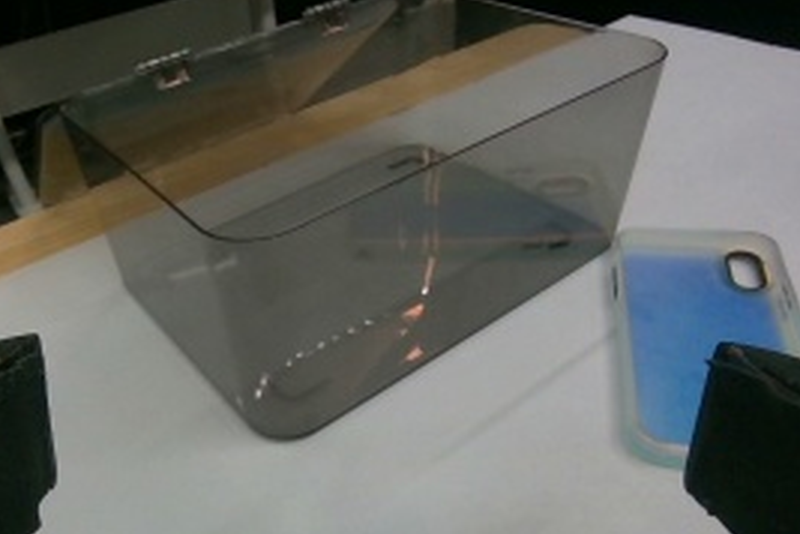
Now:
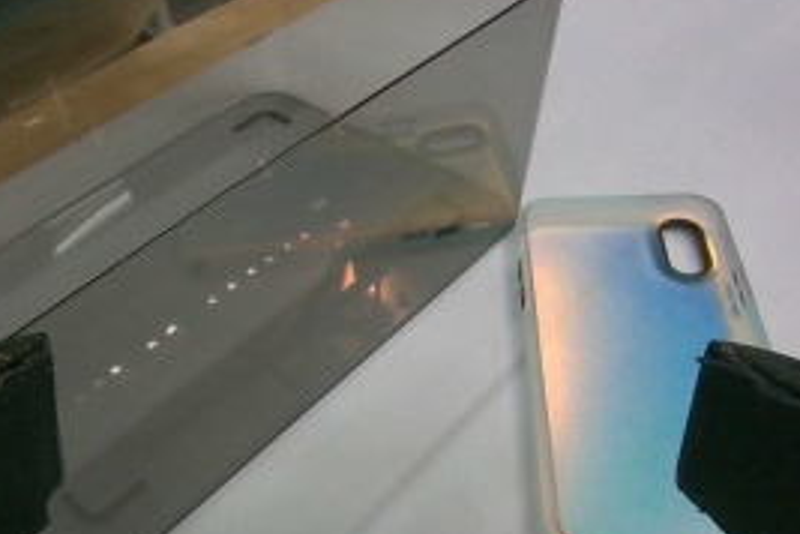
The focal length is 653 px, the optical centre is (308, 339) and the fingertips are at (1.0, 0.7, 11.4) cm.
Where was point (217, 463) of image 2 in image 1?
[382, 373]
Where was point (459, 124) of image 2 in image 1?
[569, 176]
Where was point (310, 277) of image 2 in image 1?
[450, 266]
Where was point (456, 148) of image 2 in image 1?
[566, 192]
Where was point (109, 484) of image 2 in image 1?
[303, 379]
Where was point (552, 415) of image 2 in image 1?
[636, 365]
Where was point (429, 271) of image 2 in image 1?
[543, 271]
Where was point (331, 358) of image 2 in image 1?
[465, 319]
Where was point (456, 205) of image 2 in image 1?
[565, 229]
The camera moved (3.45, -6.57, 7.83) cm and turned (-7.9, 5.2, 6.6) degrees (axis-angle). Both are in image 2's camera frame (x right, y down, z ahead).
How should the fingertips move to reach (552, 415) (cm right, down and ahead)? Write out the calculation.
In image 1: (636, 365)
Lens distortion: small
Corrected for the turn = (636, 365) rotated by (7.9, -5.2, -6.6) degrees = (563, 242)
Parallax in y = 242 - 415 = -173 px
Pixels from centre = 242 - 339 = -97 px
Depth = (focal length * move down - pixels from centre * move ahead) / parallax = (653 * (-6.57) - (-97) * 7.83) / (-173) = (-4290.21 - (-759.51)) / (-173) = -3530.7 / (-173) = 20.4 cm
Right of the camera = (x - centre x) * depth / focal length = (552 - 308) * 20.4 / 653 = 7.6 cm
Down from the camera = (y - centre y) * depth / focal length = (415 - 339) * 20.4 / 653 = 2.4 cm
Offset = (right, down, depth) - fingertips = (7.6, 2.4, 20.4) - (1.0, 0.7, 11.4) = (6.6, 1.7, 9.0) cm
Between the fingers? no
